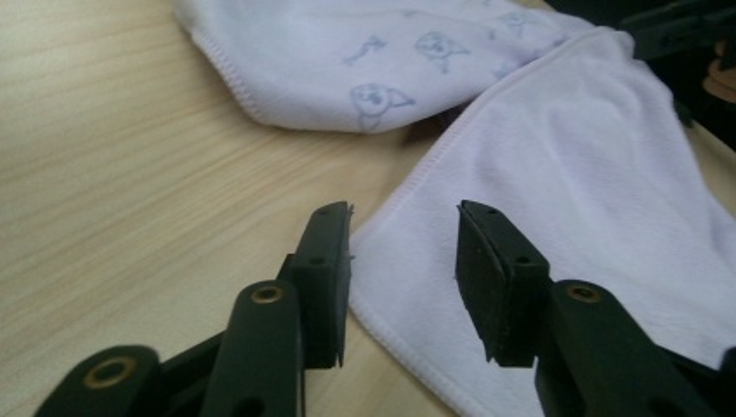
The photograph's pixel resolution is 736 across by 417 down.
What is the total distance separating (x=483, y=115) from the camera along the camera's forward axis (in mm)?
193

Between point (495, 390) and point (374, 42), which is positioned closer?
point (495, 390)

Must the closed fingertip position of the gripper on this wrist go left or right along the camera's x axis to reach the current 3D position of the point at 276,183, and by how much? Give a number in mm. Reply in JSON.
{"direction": "left", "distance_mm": 47}

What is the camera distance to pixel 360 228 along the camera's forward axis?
151mm

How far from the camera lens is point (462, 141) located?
0.599 feet

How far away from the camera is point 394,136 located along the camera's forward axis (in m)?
0.203

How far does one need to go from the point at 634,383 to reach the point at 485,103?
6.79 inches

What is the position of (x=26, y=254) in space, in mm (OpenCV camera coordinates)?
(-99, 13, 108)

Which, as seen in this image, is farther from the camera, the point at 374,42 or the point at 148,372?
the point at 374,42

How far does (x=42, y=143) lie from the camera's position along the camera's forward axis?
127 mm

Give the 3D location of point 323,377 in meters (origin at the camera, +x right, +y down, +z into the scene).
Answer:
(-0.015, 0.056, 0.123)

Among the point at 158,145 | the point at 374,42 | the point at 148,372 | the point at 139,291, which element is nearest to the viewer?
the point at 148,372

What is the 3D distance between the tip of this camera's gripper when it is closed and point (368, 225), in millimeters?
36

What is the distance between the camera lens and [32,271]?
0.107 meters

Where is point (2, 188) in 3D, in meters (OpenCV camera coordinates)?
(-0.112, -0.006, 0.115)

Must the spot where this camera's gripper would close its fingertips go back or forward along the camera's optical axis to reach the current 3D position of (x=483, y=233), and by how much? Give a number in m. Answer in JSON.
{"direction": "back", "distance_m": 0.029}

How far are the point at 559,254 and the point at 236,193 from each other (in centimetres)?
14.8

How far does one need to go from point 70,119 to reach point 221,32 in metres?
0.066

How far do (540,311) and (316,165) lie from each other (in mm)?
119

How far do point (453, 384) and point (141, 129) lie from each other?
14.6cm

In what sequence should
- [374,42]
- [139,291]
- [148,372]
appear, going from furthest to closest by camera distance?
[374,42]
[139,291]
[148,372]

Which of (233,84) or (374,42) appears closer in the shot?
(233,84)

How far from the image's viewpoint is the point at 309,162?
0.169m

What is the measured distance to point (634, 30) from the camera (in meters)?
0.304

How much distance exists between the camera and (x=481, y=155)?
18.2 centimetres

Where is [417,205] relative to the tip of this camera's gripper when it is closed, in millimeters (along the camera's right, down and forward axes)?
(11, -9, 42)
